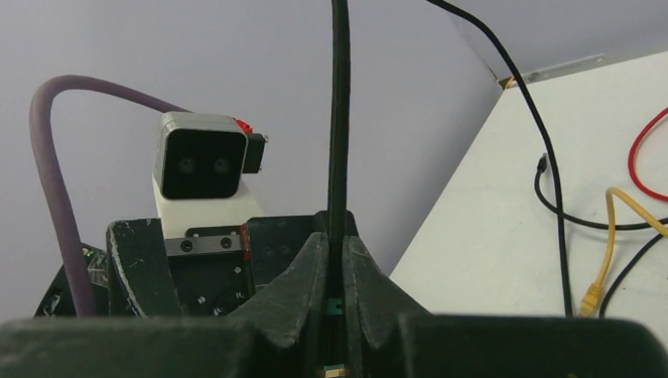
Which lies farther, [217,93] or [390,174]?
[390,174]

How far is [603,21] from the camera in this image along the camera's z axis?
2.163ft

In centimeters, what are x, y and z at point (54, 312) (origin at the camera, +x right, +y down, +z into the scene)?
(-14.9, 6.6, 23.5)

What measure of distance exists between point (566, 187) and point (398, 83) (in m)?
0.348

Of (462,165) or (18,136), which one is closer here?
(18,136)

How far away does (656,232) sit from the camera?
1.423ft

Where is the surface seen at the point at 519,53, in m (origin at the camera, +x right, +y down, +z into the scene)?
(0.349, -0.254, 0.811)

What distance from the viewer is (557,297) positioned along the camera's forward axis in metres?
0.467

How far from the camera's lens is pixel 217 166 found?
0.774 ft

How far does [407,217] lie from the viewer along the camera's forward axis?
79.4 cm

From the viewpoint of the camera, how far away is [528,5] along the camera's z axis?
71.6cm

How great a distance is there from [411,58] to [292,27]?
0.766ft

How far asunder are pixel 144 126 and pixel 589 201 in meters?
0.583

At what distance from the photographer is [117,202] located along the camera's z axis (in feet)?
1.912

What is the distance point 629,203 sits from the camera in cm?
45.6

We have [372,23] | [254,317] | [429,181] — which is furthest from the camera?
[429,181]

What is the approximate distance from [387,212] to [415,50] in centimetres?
30.2

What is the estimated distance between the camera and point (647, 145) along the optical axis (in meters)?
0.513

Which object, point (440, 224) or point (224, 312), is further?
point (440, 224)

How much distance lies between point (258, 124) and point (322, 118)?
110 mm

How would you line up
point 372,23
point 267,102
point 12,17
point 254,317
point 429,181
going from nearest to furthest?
point 254,317 < point 12,17 < point 267,102 < point 372,23 < point 429,181

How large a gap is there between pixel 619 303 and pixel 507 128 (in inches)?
15.88

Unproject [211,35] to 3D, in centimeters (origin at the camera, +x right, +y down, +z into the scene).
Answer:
(-17.8, -22.3, 63.9)
